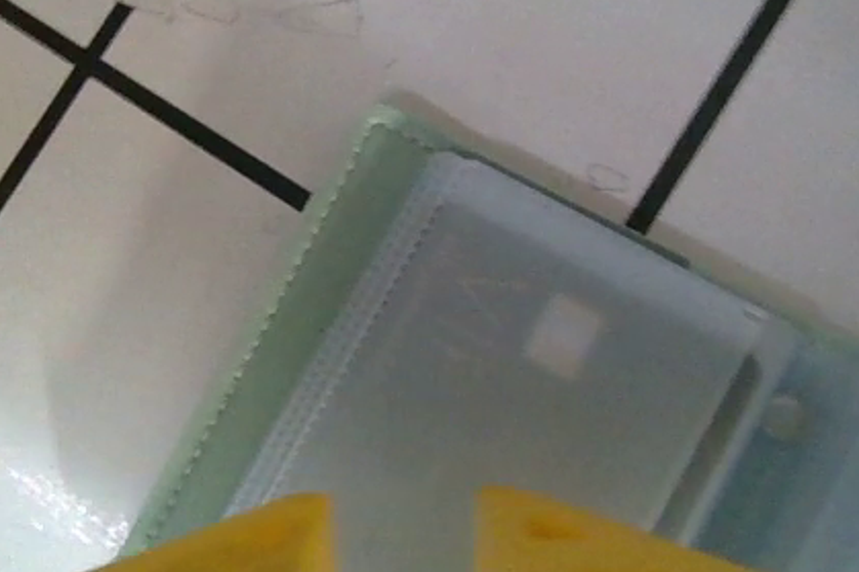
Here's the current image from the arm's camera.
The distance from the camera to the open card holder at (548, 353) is 4.8 inches.
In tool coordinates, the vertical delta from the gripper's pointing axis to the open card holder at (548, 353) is 0.1 inches up.
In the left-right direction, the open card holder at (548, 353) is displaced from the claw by 0.9 inches to the right.
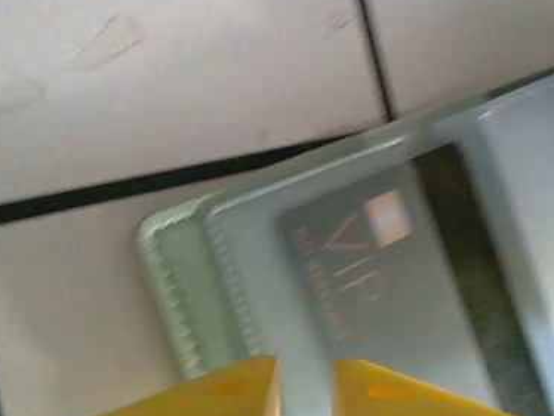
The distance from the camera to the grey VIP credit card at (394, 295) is 5.1 inches.
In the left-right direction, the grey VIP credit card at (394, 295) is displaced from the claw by 0.8 inches to the right.
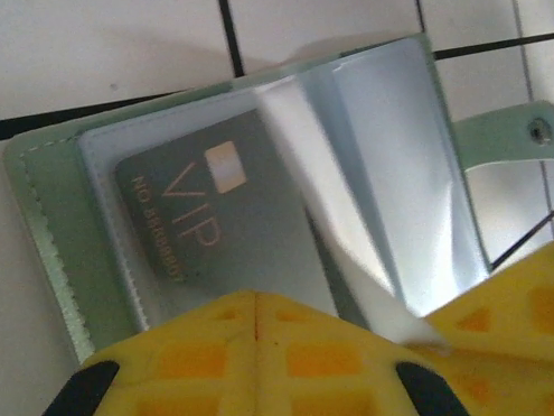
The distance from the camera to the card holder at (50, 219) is 3.5 inches.
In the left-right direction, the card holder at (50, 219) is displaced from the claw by 1.6 inches to the left.
